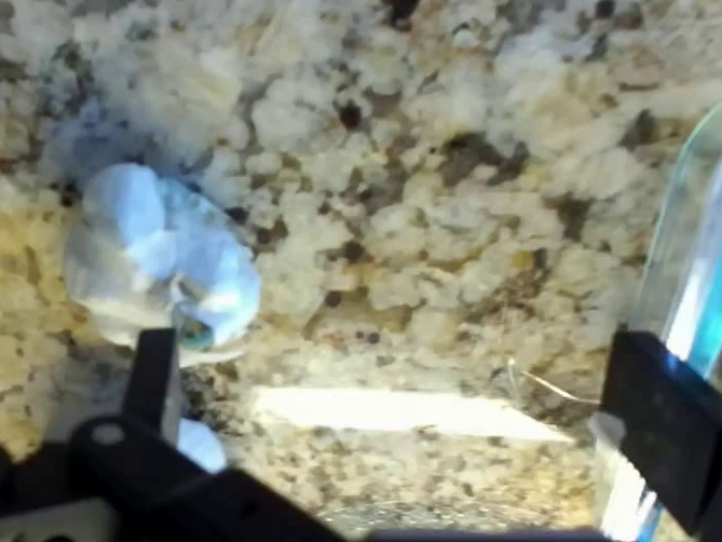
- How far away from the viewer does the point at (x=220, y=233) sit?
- I'd estimate 19.7cm.
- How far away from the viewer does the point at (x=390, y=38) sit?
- I'd estimate 19.5cm.
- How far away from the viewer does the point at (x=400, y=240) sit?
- I'd estimate 21.7cm.
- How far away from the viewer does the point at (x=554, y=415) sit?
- I'd estimate 24.2cm.
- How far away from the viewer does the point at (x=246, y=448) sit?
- I'd estimate 24.6cm.
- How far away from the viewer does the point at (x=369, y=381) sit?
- I'd estimate 23.6cm.
